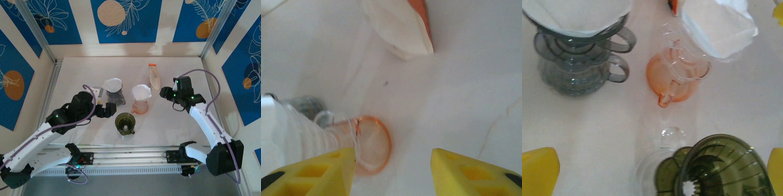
To aim the arm at the white paper coffee filter located at (718,25), jog it 71 millimeters to the right and 21 millimeters up.
I can touch the dark green dripper located at (718,174) with my fingertips by moving 66 millimeters to the right, 131 millimeters down and 102 millimeters forward.
The side offset from the fingertips to the orange dripper located at (673,78) works out to 18 millimeters to the right.
Measured along the approach axis, the fingertips are short of the orange dripper located at (673,78) by 239 millimeters.
